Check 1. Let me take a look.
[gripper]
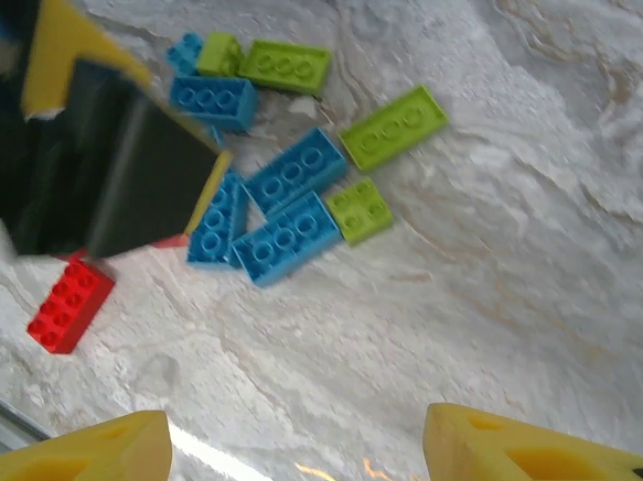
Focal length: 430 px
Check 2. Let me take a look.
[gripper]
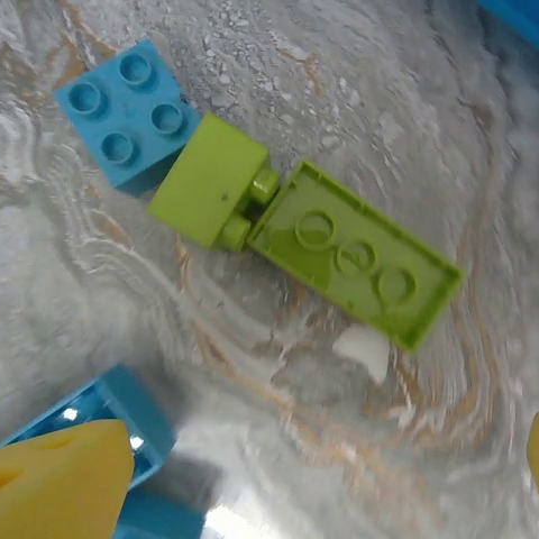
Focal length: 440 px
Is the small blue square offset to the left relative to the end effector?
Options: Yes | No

Yes

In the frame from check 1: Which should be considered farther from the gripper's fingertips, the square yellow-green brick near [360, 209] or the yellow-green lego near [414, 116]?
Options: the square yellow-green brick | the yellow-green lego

the yellow-green lego

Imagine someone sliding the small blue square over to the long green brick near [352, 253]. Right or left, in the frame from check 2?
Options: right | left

right

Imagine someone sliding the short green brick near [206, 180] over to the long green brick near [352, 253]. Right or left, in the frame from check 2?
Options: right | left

right

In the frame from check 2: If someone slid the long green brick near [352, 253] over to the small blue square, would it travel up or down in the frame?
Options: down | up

up

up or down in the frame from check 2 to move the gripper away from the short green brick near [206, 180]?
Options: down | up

down

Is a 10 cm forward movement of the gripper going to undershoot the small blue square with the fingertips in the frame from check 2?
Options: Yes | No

No

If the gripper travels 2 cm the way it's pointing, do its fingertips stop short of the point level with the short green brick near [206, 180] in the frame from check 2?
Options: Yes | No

Yes

